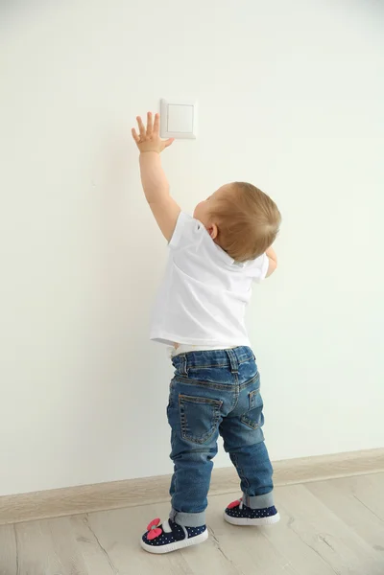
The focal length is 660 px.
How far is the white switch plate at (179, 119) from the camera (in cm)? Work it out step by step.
Opposite edges: (177, 102), (177, 139)
Physical span ≈ 8.6 cm
Apparent span = 139 − 102 = 37 px
Depth = focal length × physical span / apparent span = 660 × 8.6 / 37 = 153.4 cm
